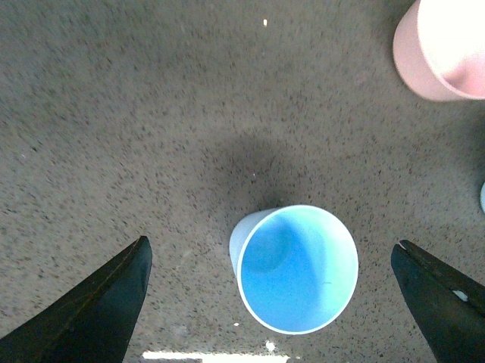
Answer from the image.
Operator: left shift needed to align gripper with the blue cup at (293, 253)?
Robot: No.
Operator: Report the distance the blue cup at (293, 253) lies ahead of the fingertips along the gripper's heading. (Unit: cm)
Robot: 10.4
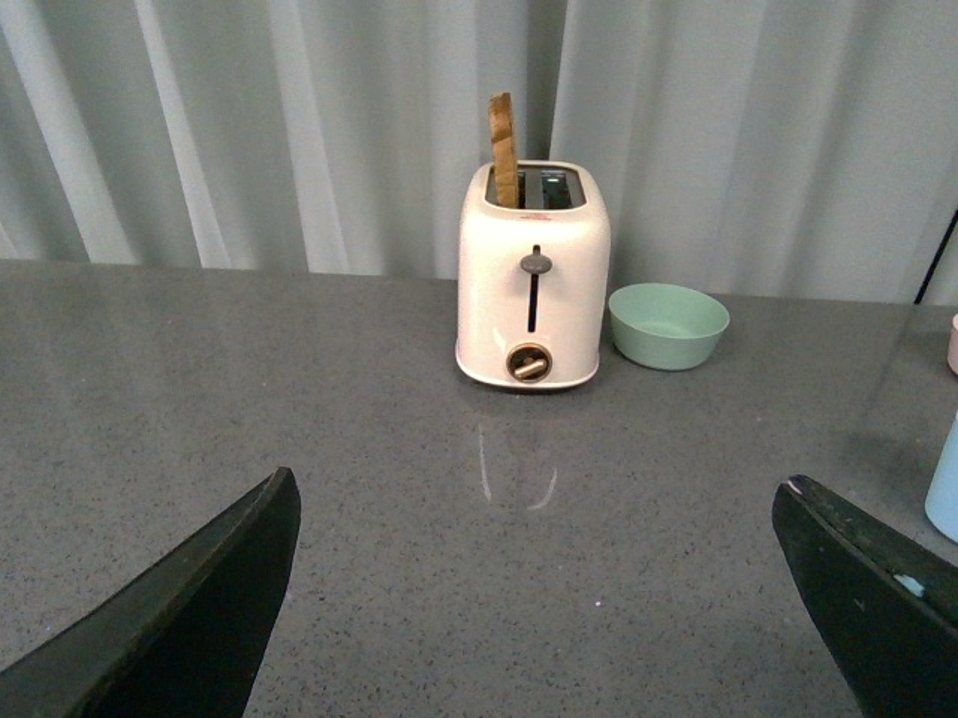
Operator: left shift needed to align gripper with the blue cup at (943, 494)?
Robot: No.
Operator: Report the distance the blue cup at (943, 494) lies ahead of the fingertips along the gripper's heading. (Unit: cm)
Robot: 23.5
